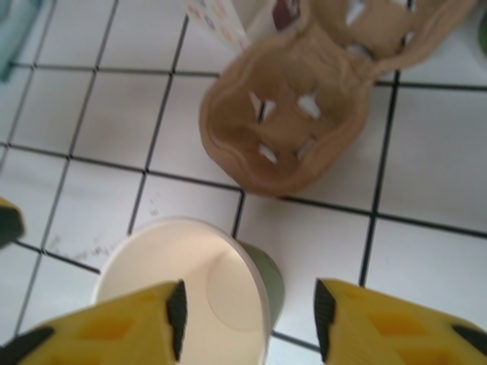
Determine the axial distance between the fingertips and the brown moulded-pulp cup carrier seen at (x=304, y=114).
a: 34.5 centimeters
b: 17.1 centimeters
b
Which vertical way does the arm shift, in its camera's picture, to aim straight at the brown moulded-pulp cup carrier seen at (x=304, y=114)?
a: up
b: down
a
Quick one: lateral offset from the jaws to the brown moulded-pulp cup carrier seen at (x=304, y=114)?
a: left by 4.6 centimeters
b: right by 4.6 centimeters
b
